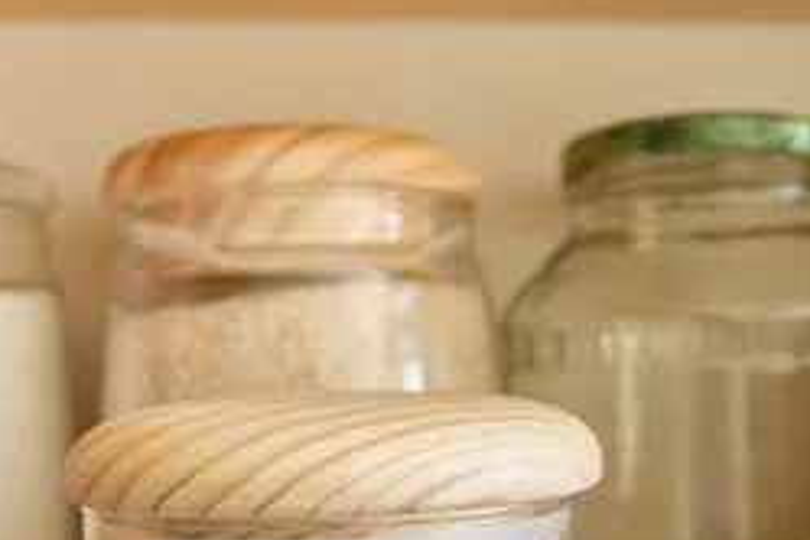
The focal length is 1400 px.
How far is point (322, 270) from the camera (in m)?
0.51
